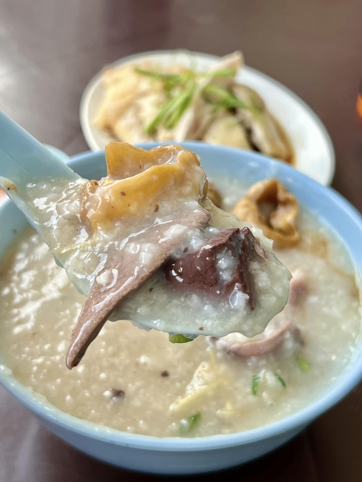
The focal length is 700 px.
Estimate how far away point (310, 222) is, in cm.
39.4
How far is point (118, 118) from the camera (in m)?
0.516
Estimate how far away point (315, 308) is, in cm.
36.4
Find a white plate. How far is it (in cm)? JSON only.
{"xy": [267, 86], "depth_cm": 56.6}
